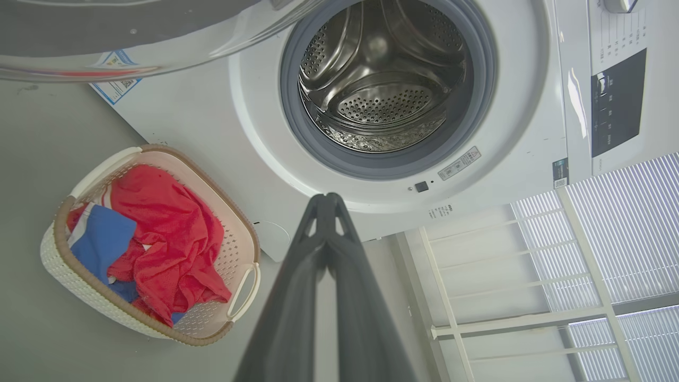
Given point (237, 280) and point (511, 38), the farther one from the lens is point (237, 280).
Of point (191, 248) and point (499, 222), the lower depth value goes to point (191, 248).
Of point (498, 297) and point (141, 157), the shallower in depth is point (141, 157).
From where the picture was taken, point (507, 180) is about 475 millimetres away.
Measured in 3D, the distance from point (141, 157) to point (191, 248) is 172 millimetres.
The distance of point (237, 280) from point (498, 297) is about 1974 millimetres.
